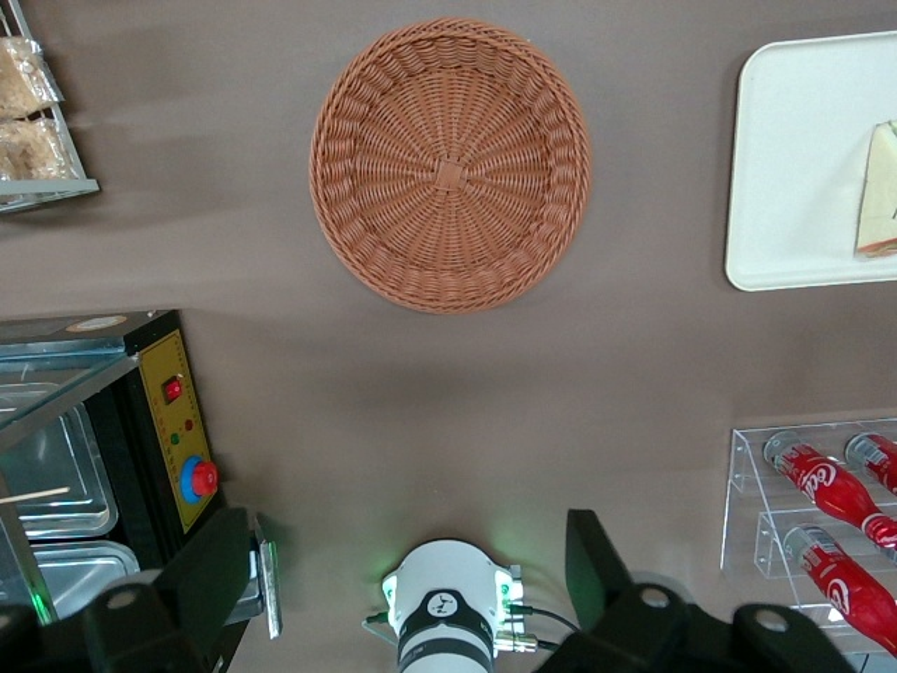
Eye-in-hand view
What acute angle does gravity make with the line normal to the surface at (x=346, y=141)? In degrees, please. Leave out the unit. 54
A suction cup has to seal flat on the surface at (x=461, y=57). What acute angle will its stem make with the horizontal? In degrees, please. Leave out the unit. 32
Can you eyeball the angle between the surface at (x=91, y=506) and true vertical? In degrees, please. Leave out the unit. 78
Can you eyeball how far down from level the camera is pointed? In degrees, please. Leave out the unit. 72
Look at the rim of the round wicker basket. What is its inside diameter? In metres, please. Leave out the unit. 0.273
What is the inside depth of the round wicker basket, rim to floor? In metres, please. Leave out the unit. 0.048
